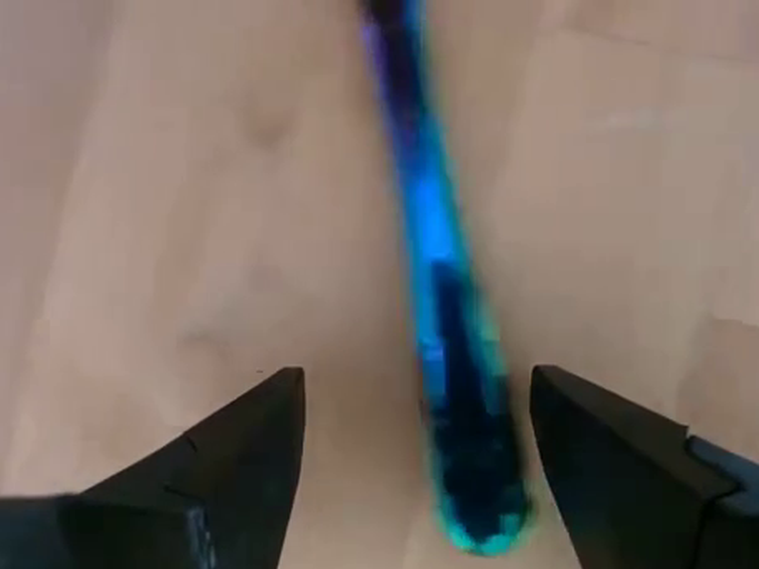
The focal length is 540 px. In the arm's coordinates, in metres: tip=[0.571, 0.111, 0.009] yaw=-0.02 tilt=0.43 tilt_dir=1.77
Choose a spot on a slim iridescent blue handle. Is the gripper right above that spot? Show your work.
Slim iridescent blue handle: pixel (475, 451)
Where the gripper would land: (424, 395)
Gap right in the picture ≈ 0.010 m
Gap up in the picture ≈ -0.011 m
Picture right, in the arm's axes = (cos(yaw), sin(yaw)) = (cos(-0.02), sin(-0.02)) = (1.000, -0.020)
Picture up, in the arm's axes = (-sin(yaw), cos(yaw)) = (0.020, 1.000)
Move = gap right × picture right + gap up × picture up = 0.010 × (1.000, -0.020) + (-0.011) × (0.020, 1.000) = (0.010, -0.011) m
New position = tip + move = (0.571, 0.111) + (0.010, -0.011) = (0.581, 0.100) m
Length of the move = √(0.010² + (-0.011)²) = 0.015 m
Lined up (within 0.02 m)? 0.015 < 0.02, so yes
